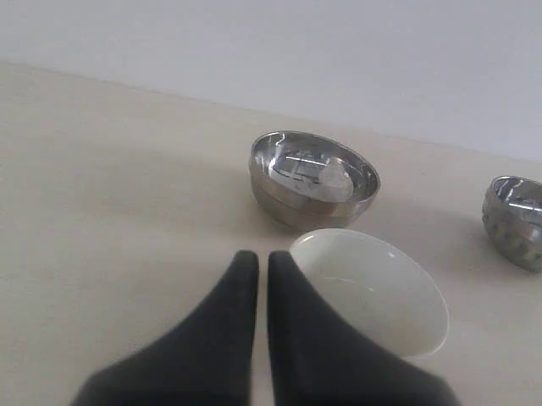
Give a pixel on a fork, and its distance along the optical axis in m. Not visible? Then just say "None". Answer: None
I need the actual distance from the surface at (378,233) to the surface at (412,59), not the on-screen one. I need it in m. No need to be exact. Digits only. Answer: 0.34
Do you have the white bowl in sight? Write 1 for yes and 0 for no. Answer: 1
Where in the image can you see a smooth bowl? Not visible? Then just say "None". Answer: (313,178)
